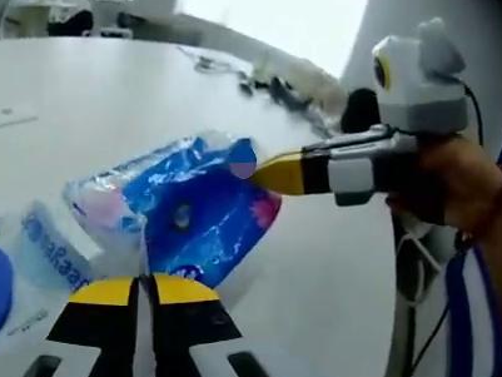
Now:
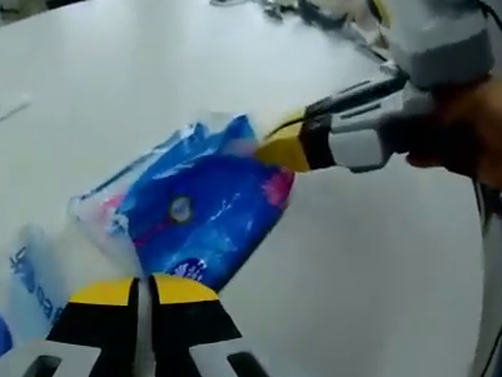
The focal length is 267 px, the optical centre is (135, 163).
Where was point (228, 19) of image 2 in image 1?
[208, 85]
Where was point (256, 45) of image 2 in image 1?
[222, 113]
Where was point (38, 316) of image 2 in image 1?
[38, 259]
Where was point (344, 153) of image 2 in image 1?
moved
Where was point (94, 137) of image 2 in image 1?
[86, 154]
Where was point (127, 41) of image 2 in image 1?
[118, 87]
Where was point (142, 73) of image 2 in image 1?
[127, 116]
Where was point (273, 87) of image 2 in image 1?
hidden
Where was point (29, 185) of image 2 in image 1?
[34, 176]
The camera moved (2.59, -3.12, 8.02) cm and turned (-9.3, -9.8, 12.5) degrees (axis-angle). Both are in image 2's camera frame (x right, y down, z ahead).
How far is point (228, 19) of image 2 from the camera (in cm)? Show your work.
Match in image 1: (208, 85)
Lens distortion: too large to triangulate
Depth ≈ 53.9 cm
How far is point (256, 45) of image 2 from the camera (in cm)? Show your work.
Match in image 1: (222, 113)
Lens distortion: too large to triangulate
Depth ≈ 40.6 cm
